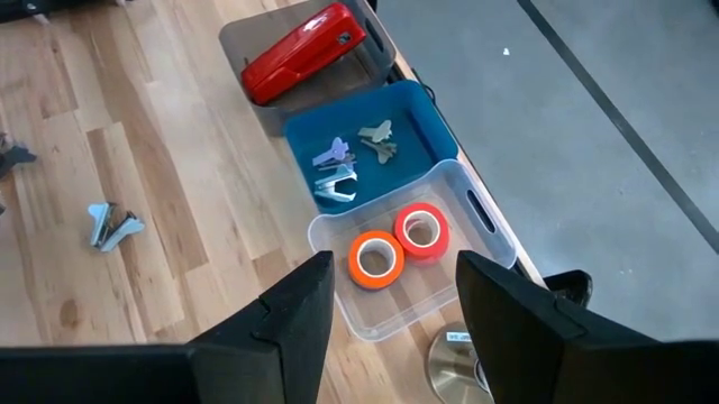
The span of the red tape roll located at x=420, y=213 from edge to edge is 6.3 centimeters.
